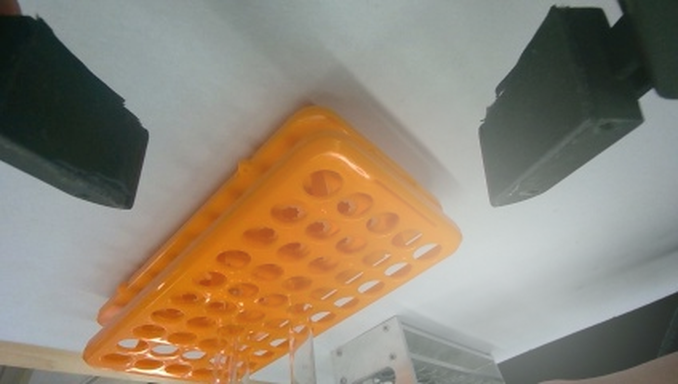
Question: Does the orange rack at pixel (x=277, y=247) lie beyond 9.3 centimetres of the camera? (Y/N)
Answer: Y

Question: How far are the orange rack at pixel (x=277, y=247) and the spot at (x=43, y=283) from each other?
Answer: 19.5 centimetres

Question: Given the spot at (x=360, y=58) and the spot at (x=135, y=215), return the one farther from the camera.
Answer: The spot at (x=135, y=215)

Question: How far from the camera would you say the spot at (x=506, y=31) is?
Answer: 17.2 centimetres

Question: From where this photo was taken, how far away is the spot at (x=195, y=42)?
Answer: 15.4 centimetres

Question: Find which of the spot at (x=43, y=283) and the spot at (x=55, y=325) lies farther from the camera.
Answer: The spot at (x=55, y=325)

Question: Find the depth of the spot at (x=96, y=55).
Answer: 15.1 centimetres

